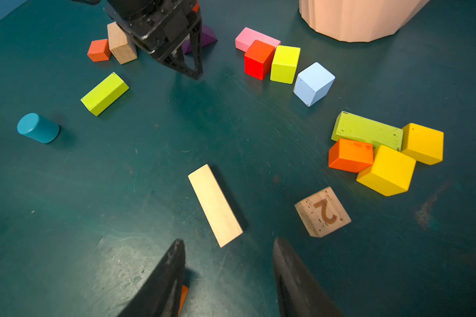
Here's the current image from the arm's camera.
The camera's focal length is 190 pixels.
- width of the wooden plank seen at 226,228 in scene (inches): 1.0
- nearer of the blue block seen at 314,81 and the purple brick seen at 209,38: blue block
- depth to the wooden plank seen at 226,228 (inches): 7.1
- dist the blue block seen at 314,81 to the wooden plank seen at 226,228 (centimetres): 18.0
